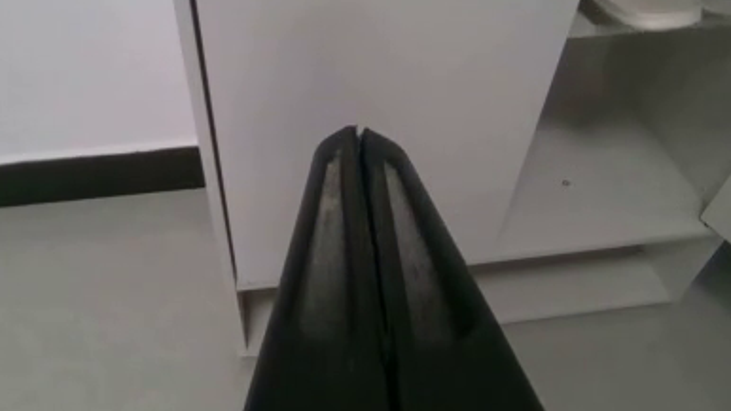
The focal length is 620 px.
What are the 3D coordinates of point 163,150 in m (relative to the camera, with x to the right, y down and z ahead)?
(-0.197, -0.054, 0.577)

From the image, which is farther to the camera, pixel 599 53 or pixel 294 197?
pixel 599 53

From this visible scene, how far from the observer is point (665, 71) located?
0.552 meters

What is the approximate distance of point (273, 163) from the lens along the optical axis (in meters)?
0.353

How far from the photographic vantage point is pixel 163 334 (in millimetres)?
535

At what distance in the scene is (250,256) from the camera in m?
0.414

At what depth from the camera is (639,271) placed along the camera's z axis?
24.71 inches

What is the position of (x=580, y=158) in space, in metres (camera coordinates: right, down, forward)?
(0.188, -0.043, 0.559)

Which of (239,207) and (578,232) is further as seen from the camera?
(578,232)

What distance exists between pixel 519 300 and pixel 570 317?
0.170 feet

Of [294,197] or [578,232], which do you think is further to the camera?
[578,232]

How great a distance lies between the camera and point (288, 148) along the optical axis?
1.137ft

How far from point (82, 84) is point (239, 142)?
10.47 inches

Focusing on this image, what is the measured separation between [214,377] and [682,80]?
471 millimetres

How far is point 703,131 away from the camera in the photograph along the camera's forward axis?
525 mm

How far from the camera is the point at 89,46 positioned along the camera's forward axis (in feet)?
1.612

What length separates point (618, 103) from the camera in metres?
0.598

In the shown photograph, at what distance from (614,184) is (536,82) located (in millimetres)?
230

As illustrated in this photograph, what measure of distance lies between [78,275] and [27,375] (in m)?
0.099

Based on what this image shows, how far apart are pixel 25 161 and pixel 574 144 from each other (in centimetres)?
51.3

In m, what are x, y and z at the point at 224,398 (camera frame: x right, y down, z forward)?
(-0.119, 0.161, 0.510)
